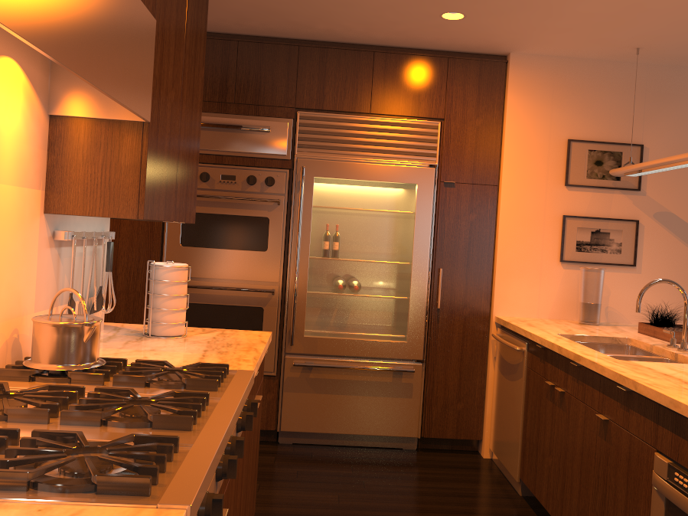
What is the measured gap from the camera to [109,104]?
6.89ft

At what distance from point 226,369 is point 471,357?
103 inches

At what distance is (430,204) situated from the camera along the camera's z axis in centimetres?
430

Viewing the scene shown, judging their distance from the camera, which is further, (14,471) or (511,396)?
(511,396)

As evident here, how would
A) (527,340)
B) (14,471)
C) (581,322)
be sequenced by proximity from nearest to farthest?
(14,471), (527,340), (581,322)

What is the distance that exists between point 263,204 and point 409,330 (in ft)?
4.00

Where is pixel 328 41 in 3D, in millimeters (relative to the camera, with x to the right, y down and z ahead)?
(-97, -1379, 4303)

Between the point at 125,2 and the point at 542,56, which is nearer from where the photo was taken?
the point at 125,2

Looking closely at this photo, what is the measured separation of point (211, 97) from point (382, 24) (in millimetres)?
1164

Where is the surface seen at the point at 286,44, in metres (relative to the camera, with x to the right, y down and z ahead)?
(-0.36, -1.34, 4.26)

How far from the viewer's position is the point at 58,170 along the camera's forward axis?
2.12m

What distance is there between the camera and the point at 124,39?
5.89 ft

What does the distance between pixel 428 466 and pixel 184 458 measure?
3075 millimetres

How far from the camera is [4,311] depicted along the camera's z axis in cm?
190

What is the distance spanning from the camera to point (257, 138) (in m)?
4.25

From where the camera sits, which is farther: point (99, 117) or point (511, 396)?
point (511, 396)

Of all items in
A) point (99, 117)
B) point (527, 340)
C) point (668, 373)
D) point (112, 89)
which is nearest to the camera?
point (112, 89)

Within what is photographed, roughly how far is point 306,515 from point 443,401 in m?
1.38

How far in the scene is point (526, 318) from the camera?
4306 millimetres

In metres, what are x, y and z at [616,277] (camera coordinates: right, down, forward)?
(1.76, 0.13, 4.34)

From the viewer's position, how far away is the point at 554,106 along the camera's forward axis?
4293 millimetres

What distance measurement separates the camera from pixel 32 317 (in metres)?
2.09

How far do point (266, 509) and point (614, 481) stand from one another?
1653mm
